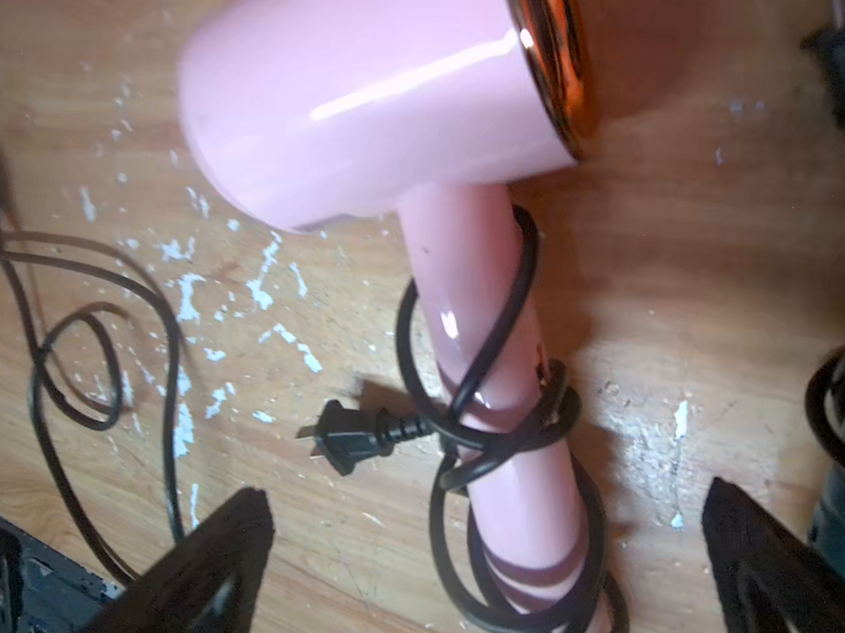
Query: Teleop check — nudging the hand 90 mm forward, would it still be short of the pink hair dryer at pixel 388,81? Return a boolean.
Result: false
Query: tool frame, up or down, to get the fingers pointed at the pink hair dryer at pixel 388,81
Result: Up.
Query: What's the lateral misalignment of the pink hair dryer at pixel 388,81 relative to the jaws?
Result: 1.0 in to the left.
